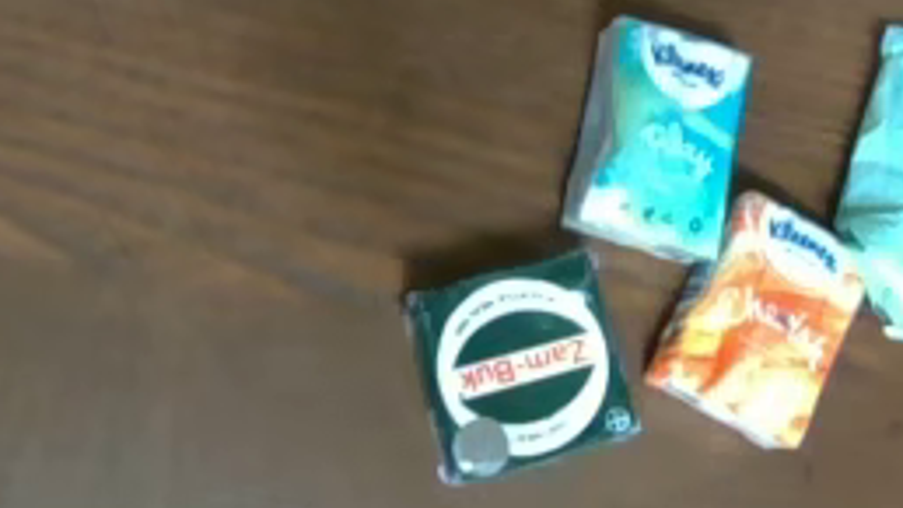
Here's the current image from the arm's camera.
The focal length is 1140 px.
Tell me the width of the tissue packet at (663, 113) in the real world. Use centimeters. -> 5.2 centimeters
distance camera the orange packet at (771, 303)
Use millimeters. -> 377 millimeters
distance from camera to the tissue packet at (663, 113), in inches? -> 14.9 inches
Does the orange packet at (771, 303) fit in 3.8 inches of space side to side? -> yep
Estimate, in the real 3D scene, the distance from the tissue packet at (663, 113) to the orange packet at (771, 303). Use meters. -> 0.072 meters
